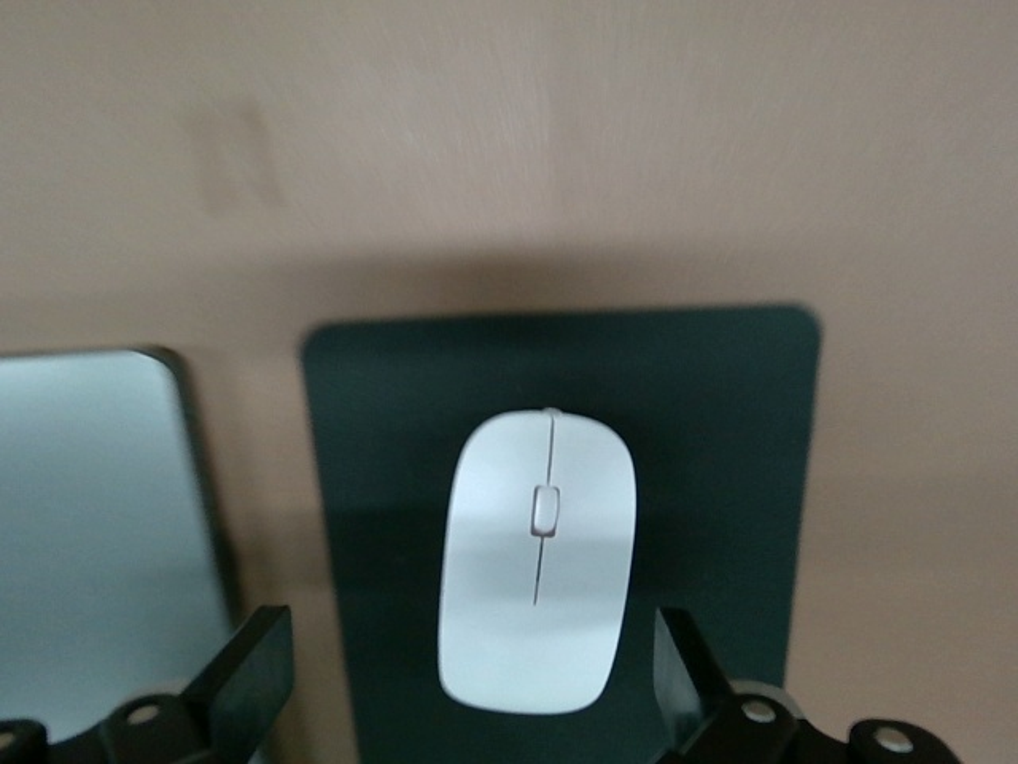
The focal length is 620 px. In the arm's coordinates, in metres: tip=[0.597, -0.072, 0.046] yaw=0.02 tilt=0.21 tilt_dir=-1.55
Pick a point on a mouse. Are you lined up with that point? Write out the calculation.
Mouse: at (543, 500)
Spot straight below the gripper: (482, 545)
Gap right in the image: about 0.020 m
Gap up in the image: about 0.014 m
Image right, in the arm's axes = (cos(yaw), sin(yaw)) = (cos(0.02), sin(0.02)) = (1.000, 0.020)
Image up, in the arm's axes = (-sin(yaw), cos(yaw)) = (-0.020, 1.000)
Move = gap right * image right + gap up * image up = 0.020 * (1.000, 0.020) + 0.014 * (-0.020, 1.000) = (0.020, 0.014) m
Goal = tip + move = (0.597, -0.072) + (0.020, 0.014) = (0.617, -0.058) m
Distance to move = sqrt(0.020^2 + 0.014^2) = 0.024 m
Lined up (within 0.02 m)? 0.024 >= 0.02, so no
